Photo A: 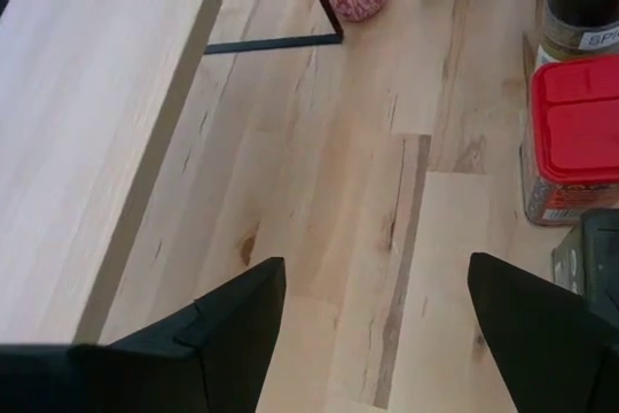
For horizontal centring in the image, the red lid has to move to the left.
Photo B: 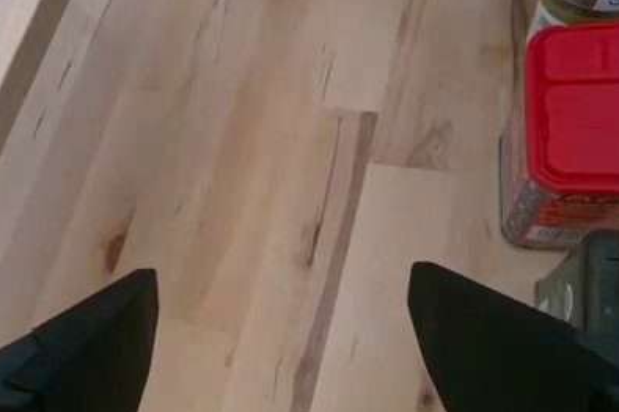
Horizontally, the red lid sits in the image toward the right.
